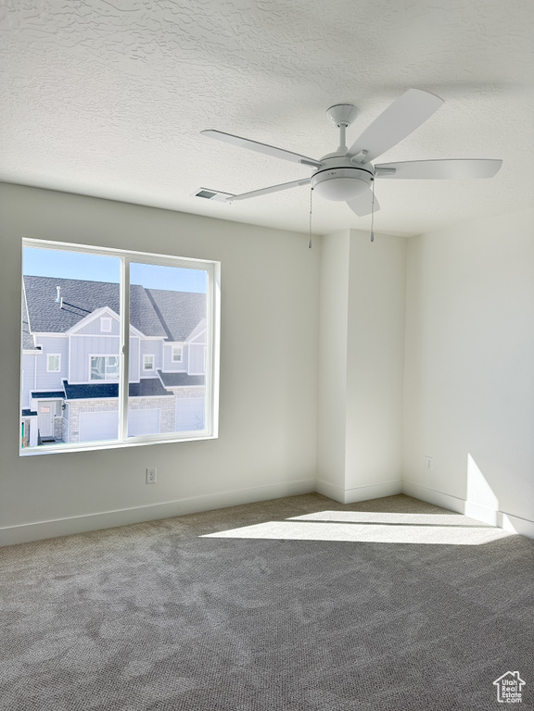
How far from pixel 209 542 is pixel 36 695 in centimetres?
161

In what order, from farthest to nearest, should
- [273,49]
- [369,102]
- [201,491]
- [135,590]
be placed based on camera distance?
[201,491] → [135,590] → [369,102] → [273,49]

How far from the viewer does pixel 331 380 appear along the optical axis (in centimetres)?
455

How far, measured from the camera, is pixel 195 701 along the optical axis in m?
1.86

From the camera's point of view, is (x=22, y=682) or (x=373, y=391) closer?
(x=22, y=682)

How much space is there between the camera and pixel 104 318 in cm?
376

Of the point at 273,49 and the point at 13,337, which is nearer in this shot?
the point at 273,49

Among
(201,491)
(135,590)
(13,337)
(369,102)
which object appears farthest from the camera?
(201,491)

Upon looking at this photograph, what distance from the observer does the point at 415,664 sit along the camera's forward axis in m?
2.11

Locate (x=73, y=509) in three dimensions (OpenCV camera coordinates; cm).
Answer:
(-140, 111, 354)

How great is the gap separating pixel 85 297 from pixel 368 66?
2603 mm

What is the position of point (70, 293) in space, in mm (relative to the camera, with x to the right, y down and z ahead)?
(-1448, -455, 3623)

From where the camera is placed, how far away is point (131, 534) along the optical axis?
354 cm

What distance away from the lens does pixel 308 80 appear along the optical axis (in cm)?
198

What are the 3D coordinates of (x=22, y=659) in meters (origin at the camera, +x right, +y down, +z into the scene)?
(-1.05, 1.30, 2.10)

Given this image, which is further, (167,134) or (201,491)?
(201,491)

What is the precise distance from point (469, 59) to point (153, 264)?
273 cm

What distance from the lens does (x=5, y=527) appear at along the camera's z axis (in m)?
3.30

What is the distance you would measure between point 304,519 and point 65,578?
5.97 ft

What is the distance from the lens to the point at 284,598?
2.66m

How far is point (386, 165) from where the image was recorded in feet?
6.71

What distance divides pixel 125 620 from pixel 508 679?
5.70 ft

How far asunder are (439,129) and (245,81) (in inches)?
38.9
